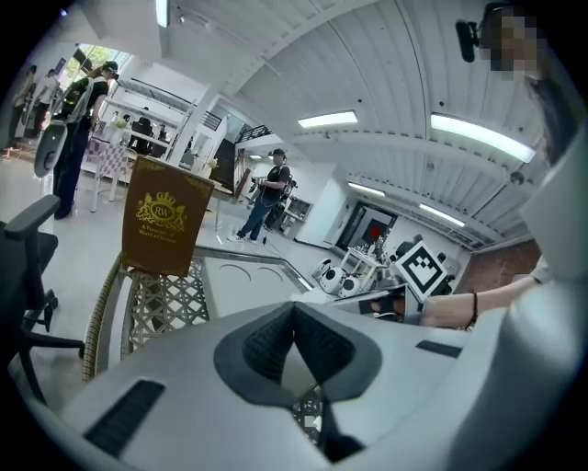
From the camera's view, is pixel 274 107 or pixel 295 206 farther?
pixel 295 206

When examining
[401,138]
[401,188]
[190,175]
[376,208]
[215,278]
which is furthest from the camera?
[376,208]

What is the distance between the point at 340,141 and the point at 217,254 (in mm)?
3080

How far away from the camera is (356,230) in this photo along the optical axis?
515.0 cm

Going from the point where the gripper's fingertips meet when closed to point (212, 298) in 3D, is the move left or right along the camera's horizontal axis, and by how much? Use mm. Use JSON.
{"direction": "left", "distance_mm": 151}

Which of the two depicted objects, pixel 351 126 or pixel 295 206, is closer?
pixel 351 126

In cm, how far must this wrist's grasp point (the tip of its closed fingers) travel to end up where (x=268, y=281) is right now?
26.7

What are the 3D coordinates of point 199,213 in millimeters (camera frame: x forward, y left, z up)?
(241, 182, 40)

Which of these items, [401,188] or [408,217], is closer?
[401,188]

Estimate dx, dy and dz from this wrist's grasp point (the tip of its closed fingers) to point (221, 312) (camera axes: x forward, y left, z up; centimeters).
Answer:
(9.0, 12.6, -7.7)

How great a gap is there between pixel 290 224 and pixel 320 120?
2818 mm

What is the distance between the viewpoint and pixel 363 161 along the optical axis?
3.102 m

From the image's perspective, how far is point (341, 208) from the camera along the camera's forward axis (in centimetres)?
485.2

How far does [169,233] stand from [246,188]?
222.76 inches

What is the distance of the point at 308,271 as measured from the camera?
8.297ft

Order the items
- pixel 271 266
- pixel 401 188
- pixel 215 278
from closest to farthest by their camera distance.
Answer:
pixel 215 278, pixel 271 266, pixel 401 188

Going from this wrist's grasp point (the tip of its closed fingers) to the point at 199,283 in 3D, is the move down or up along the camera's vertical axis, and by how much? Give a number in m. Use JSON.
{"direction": "down", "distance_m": 0.067}

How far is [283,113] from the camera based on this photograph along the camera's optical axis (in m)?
2.631

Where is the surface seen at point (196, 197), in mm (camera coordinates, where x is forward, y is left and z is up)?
(225, 180, 70)

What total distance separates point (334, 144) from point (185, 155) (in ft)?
11.913

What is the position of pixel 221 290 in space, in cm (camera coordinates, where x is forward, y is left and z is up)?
(24.5, 13.9, -11.0)

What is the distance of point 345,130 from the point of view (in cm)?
231.3

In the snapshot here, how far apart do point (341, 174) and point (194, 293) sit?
186.26 inches

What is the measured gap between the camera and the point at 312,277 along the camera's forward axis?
2346 millimetres

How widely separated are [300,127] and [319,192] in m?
1.890

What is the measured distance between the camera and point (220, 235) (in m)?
2.091

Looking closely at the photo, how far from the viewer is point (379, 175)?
3.272 metres
